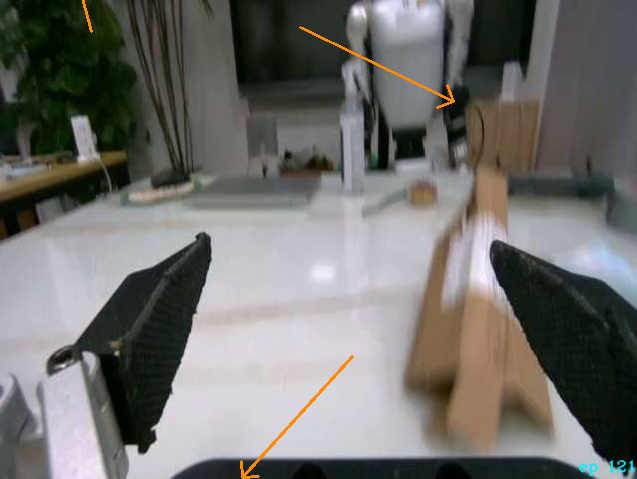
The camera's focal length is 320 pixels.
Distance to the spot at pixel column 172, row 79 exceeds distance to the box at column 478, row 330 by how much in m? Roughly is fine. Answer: 2.3 m
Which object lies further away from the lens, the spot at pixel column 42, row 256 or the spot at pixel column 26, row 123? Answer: the spot at pixel column 26, row 123
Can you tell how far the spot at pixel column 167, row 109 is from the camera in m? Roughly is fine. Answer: 2.6 m
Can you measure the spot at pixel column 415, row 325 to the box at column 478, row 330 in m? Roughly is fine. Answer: 0.1 m
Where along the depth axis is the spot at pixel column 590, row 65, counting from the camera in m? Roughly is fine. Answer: 1.5 m
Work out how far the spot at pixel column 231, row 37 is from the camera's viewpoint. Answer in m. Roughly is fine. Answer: 2.5 m
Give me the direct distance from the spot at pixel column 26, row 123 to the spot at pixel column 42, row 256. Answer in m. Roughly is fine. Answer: 2.5 m
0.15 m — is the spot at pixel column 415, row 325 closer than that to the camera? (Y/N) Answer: N
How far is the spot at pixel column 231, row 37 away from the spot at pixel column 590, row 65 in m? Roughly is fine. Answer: 2.2 m
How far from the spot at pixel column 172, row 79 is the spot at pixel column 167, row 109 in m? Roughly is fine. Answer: 0.2 m
